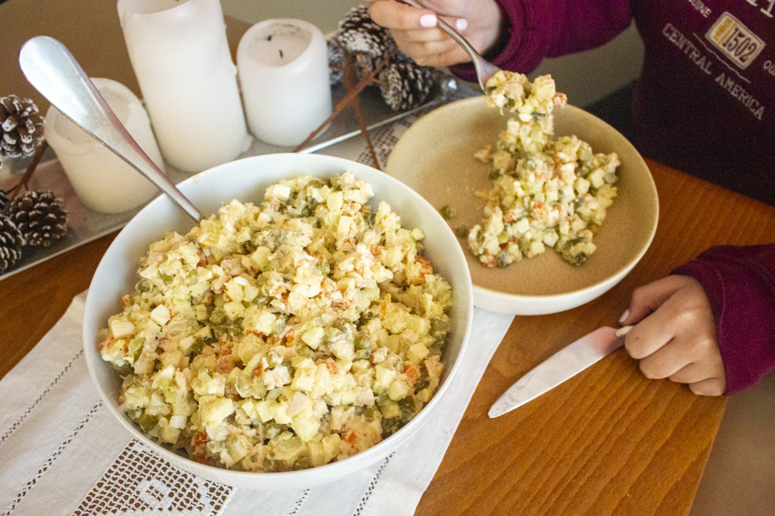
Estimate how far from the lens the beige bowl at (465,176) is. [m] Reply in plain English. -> It's about 0.574 m away.
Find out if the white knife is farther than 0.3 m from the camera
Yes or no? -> yes
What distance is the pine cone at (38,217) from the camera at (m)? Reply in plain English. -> I'd estimate 0.491 m.
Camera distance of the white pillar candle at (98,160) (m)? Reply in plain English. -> Maybe 0.490 m.
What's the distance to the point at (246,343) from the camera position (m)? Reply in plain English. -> It's 0.393 m away.
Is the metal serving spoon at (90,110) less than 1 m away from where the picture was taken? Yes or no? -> yes
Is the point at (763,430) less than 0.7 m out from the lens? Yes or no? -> yes
